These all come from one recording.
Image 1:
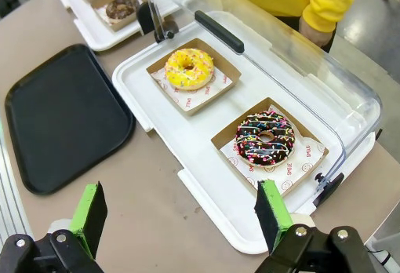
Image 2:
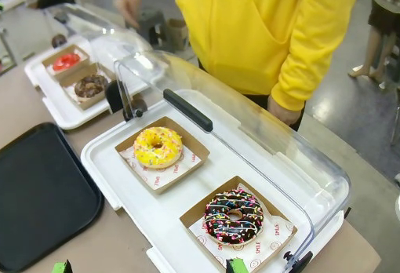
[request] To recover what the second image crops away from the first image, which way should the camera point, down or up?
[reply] Down
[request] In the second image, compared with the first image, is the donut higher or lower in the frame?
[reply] Lower
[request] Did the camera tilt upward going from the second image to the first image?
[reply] No
